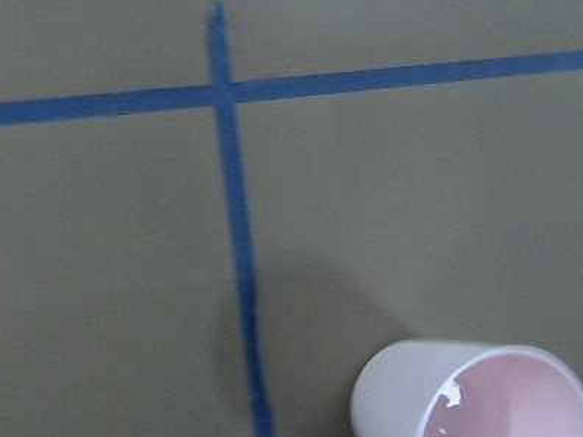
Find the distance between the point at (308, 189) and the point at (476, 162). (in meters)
about 0.090 meters
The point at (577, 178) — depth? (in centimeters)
about 36.4 centimeters
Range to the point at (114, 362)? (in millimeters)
about 294 millimeters
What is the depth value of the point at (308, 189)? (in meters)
about 0.322 meters
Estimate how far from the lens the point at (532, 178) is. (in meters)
about 0.357 meters
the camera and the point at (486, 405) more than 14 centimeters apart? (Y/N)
Y
